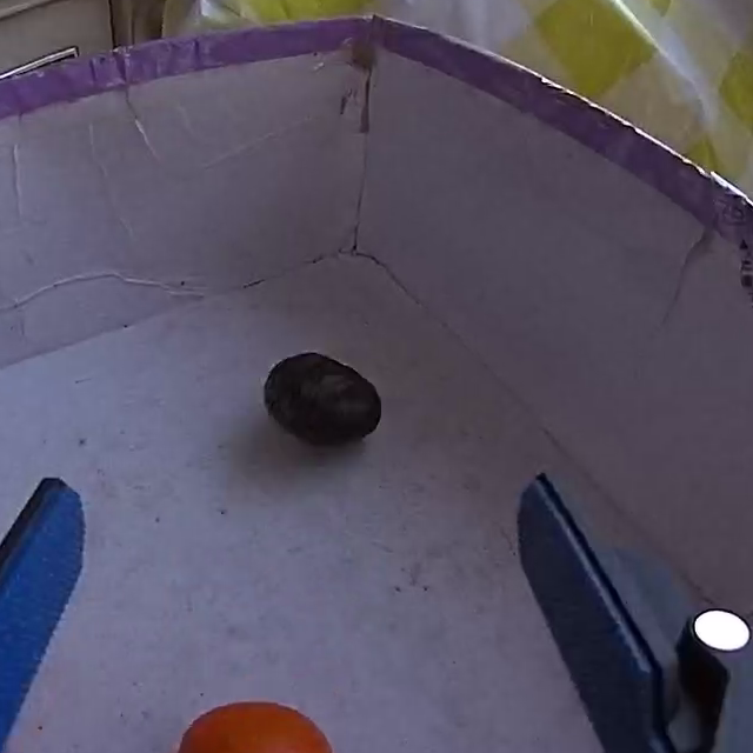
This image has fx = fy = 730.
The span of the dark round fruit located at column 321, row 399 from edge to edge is 2.9 cm.
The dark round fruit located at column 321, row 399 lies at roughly 25.0 cm from the camera.
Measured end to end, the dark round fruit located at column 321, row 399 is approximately 4.2 cm.
